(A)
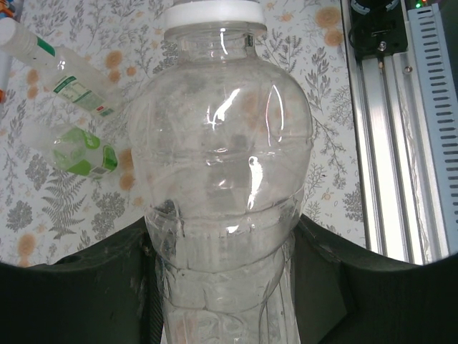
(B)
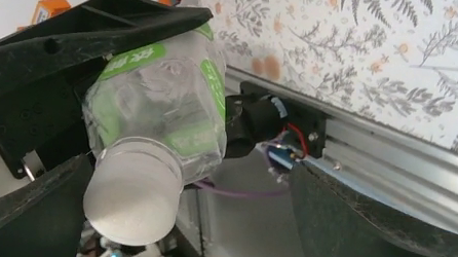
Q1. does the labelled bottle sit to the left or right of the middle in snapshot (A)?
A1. left

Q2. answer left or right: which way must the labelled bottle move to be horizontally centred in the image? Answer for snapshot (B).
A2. right

